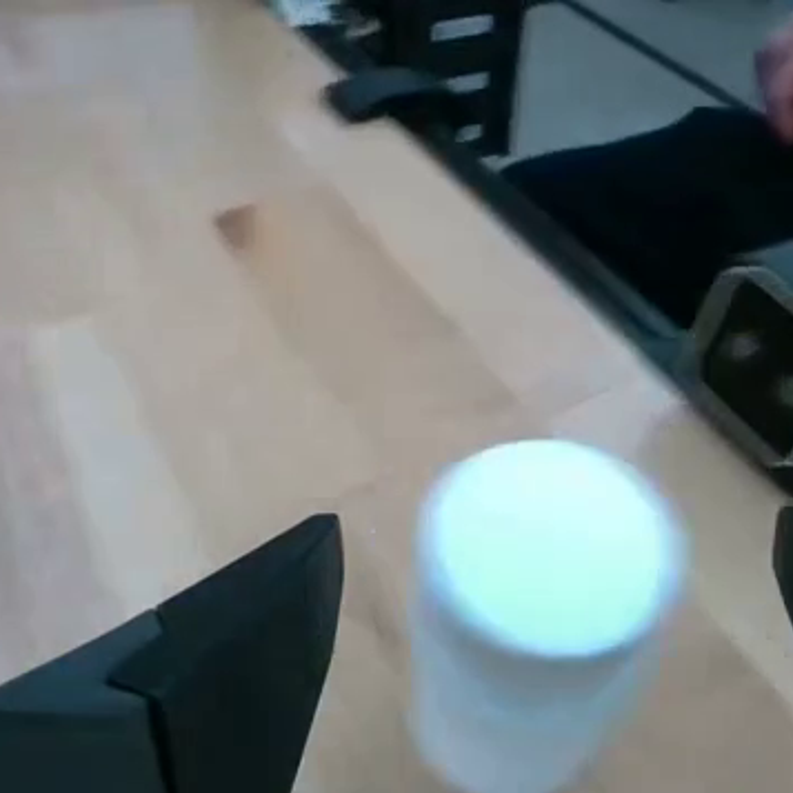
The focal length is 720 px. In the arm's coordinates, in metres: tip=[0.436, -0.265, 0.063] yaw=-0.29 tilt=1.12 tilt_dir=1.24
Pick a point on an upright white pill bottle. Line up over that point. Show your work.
Upright white pill bottle: pixel (536, 589)
Where the gripper would land: (554, 533)
Gap right in the image ≈ -0.005 m
Gap up in the image ≈ -0.013 m
Image right, in the arm's axes = (cos(yaw), sin(yaw)) = (cos(-0.29), sin(-0.29)) = (0.958, -0.286)
Image up, in the arm's axes = (-sin(yaw), cos(yaw)) = (0.286, 0.958)
Move = gap right × image right + gap up × image up = -0.005 × (0.958, -0.286) + (-0.013) × (0.286, 0.958) = (-0.009, -0.011) m
Target = tip + move = (0.436, -0.265) + (-0.009, -0.011) = (0.427, -0.276) m
Distance to move = √((-0.009)² + (-0.011)²) = 0.014 m
Lined up to begin with (within 0.02 m)? 0.014 < 0.02, so yes
